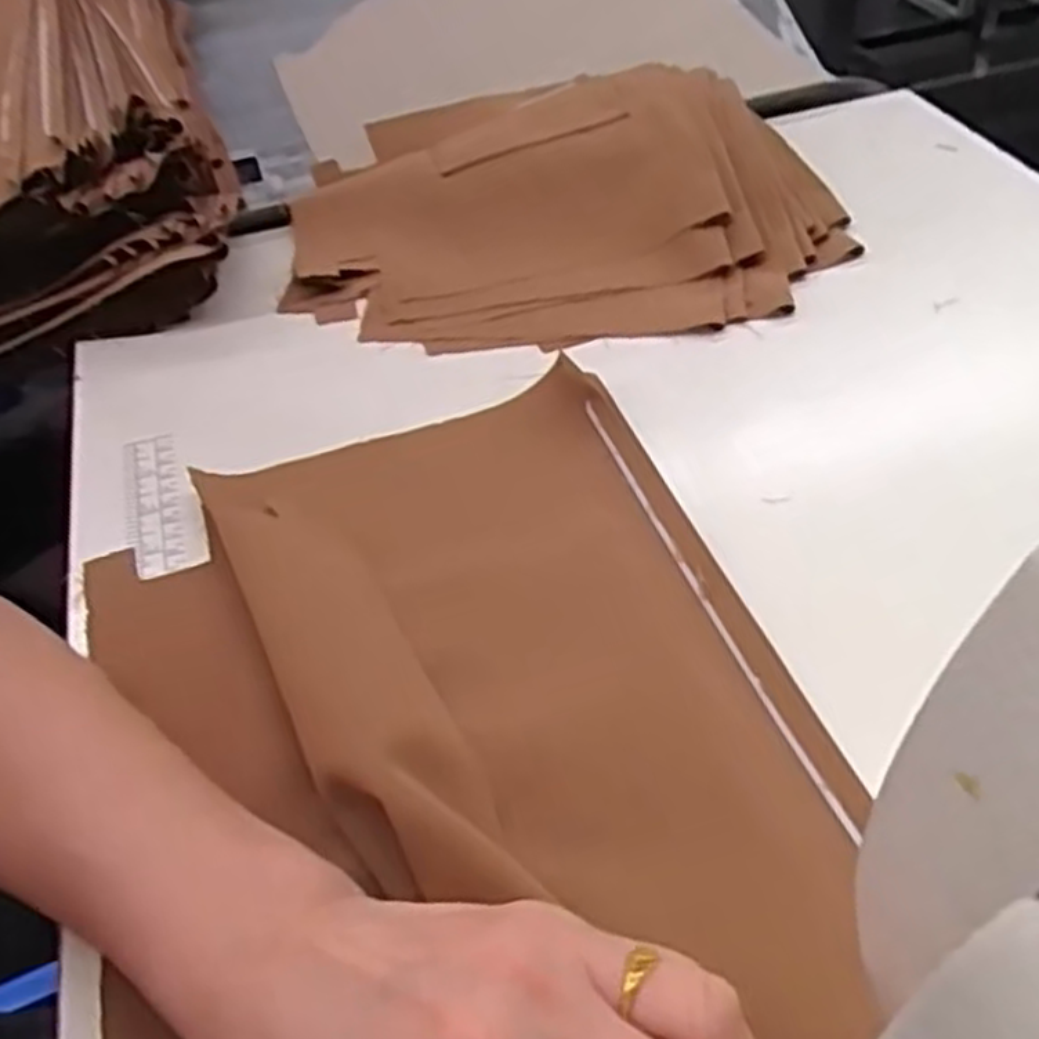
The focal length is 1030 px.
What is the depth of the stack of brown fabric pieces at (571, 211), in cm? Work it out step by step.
Edge pixels: (282, 307), (849, 215)
Physical size ≈ 31.1 cm
Size in the image = √((849 − 282)² + (307 − 215)²) = 574 px
Distance = focal length × physical size / size in the image = 1030 × 31.1 / 574 = 55.8 cm
